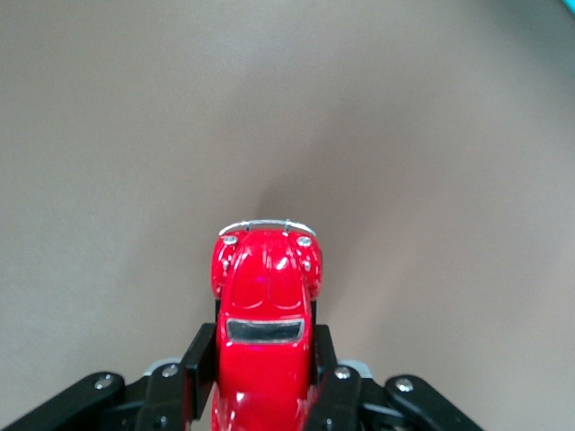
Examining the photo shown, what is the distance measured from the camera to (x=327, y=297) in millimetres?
243

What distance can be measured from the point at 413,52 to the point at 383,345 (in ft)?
0.693

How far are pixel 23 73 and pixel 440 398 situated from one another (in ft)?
0.814

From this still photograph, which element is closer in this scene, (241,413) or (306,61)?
(241,413)

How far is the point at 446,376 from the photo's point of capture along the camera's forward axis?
27.4 cm

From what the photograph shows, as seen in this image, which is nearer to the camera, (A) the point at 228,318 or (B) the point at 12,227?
(A) the point at 228,318

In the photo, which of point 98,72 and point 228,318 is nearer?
point 228,318

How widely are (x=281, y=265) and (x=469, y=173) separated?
0.195 meters

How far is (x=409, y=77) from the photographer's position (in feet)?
0.792

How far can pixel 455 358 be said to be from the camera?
0.274 meters

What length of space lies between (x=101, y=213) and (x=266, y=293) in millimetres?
131

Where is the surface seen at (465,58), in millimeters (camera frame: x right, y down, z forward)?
(128, -115, 250)

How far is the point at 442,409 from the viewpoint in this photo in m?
0.097

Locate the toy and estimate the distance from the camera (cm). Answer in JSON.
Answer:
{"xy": [265, 305], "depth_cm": 12.8}

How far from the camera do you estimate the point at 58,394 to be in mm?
102

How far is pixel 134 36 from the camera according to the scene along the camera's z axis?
20.0 cm

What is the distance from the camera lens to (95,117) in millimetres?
199

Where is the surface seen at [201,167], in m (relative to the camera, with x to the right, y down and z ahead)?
(-0.054, -0.031, 0.215)
